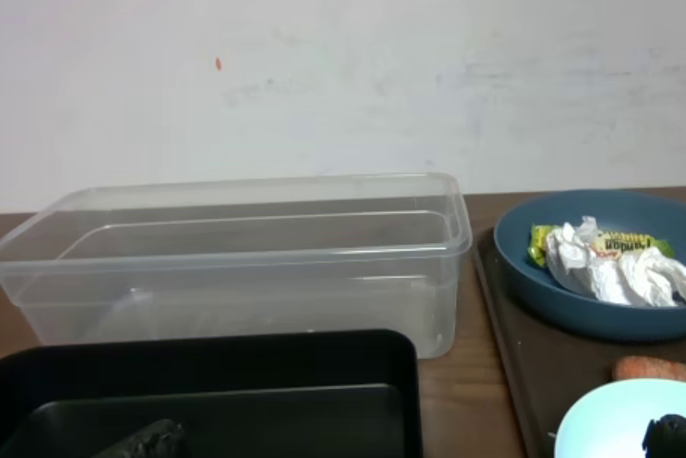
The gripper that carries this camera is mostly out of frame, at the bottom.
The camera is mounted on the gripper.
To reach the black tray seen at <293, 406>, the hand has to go left.
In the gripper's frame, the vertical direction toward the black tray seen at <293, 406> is down.
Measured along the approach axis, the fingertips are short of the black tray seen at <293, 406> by 17.8 centimeters.
